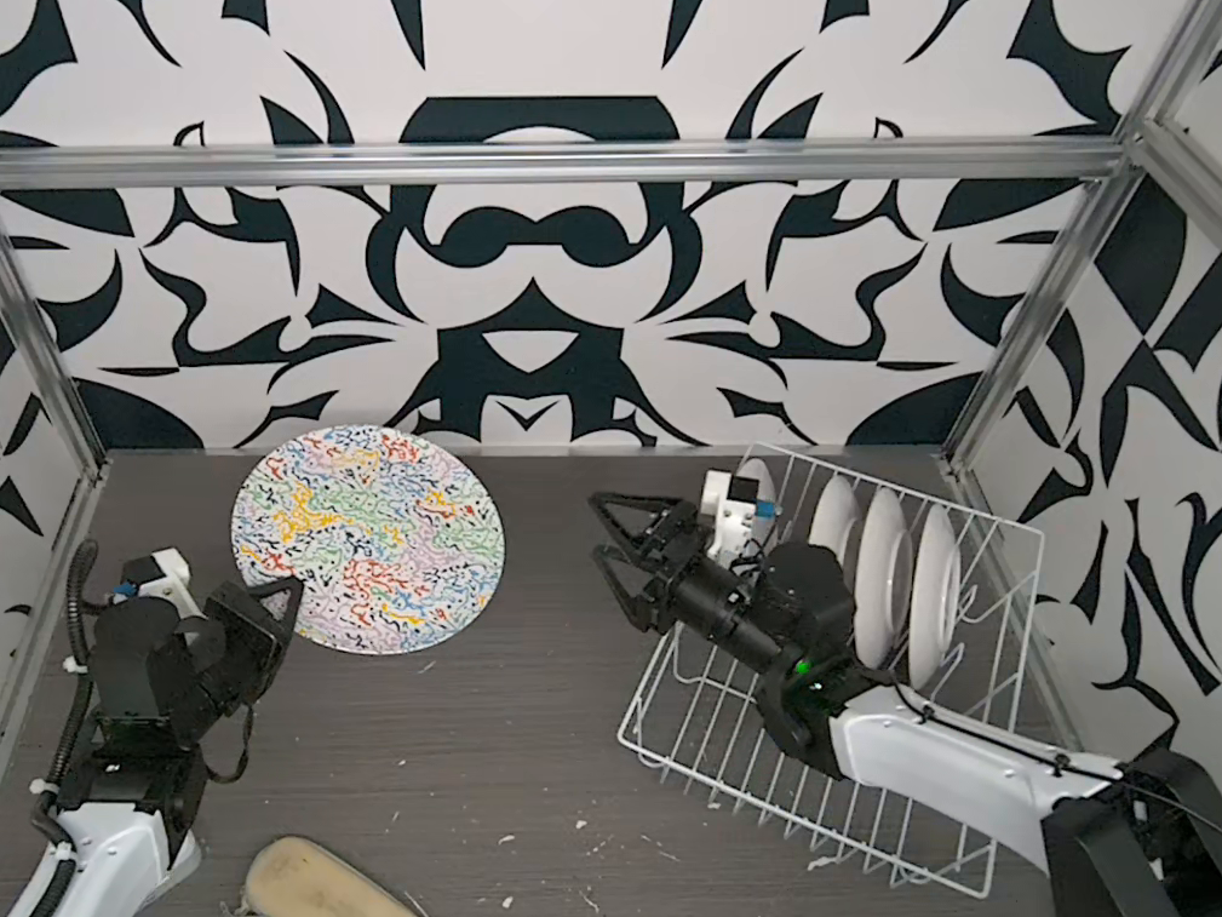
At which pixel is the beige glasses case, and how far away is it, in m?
(338, 913), 0.817 m
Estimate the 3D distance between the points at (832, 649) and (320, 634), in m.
0.42
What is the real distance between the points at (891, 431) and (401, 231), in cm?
71.9
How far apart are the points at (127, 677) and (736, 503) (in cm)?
50.6
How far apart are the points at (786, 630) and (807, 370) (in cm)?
64.4
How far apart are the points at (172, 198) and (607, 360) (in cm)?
55.1
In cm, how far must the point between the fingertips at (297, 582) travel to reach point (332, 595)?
3.3
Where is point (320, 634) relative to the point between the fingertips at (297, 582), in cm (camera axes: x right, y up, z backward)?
2.5, -4.4, 2.4
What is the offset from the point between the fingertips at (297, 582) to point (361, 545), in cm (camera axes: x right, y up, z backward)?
5.2, 3.3, -3.8
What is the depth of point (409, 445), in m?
0.93
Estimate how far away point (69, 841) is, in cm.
55.1
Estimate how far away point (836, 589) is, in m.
0.65
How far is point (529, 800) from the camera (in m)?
0.94
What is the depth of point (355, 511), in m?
0.88
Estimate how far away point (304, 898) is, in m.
0.82
